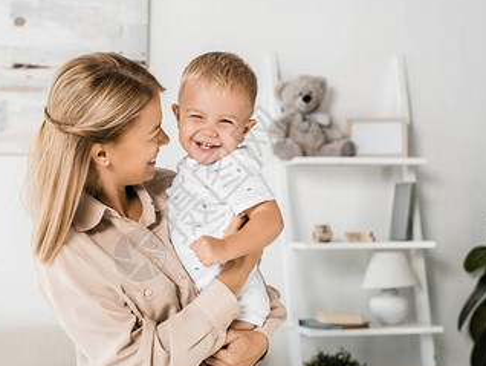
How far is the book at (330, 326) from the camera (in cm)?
290.8
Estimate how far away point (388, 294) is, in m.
2.969
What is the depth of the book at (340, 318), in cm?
291.6
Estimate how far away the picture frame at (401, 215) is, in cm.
306.4
